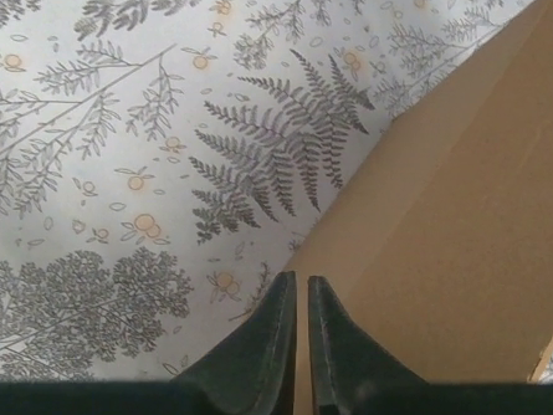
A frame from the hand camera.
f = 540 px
From the viewpoint, the surface at <165, 269> is farther than the surface at <487, 261> by approximately 18.3cm.
The front-to-back separation from the surface at <209, 378> back to the surface at <210, 329> is 25.4cm.
The depth of the surface at <247, 71> is 35.7cm.
From the camera's viewpoint, the farther of the surface at <503, 147> and the surface at <209, 37> is the surface at <209, 37>.
As the crow flies, the surface at <209, 37> to the surface at <209, 378> is 30.7cm.
